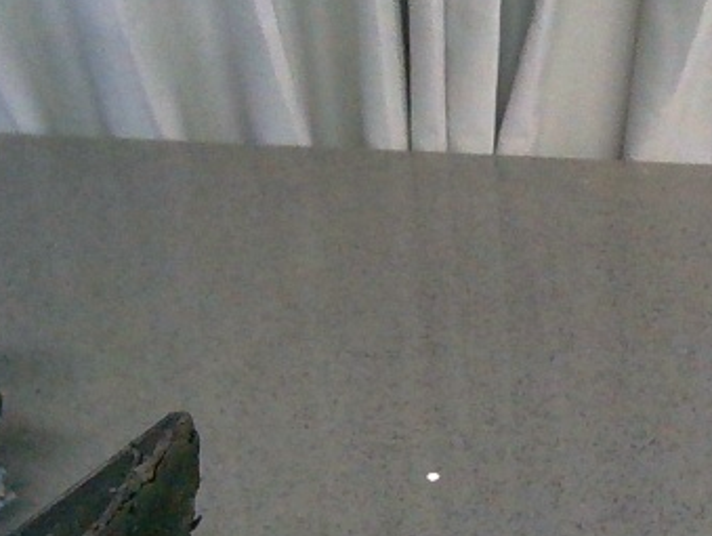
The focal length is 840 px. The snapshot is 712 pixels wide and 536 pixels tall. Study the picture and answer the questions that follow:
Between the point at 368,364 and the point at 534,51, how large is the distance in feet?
0.97

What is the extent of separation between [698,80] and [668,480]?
0.33 meters

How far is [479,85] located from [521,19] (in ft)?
0.21

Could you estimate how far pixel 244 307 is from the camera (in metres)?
0.55

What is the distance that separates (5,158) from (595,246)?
526 millimetres

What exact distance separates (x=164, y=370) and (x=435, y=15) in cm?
33.5

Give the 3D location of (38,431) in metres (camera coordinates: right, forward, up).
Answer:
(-0.165, 0.469, -0.086)

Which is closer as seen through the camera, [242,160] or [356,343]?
[356,343]

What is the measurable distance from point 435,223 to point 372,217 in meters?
0.05

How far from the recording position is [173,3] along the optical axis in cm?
74.2

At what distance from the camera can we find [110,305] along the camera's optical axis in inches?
22.24

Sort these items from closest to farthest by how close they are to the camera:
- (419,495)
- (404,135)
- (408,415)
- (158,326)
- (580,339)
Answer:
(419,495)
(408,415)
(580,339)
(158,326)
(404,135)

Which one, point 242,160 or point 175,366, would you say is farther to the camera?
point 242,160

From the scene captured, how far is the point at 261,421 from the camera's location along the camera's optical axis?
0.46 meters

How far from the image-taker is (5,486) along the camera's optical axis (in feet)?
1.40

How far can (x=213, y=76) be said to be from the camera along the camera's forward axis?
769mm

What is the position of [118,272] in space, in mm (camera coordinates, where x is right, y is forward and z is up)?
(-160, 600, -3)

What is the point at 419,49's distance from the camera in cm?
66.6

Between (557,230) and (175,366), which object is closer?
(175,366)

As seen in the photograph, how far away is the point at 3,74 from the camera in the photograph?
0.80 m

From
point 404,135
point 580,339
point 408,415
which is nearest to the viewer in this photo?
point 408,415

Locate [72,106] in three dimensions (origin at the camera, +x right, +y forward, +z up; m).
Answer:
(-0.262, 0.823, 0.152)

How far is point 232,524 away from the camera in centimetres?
39.7
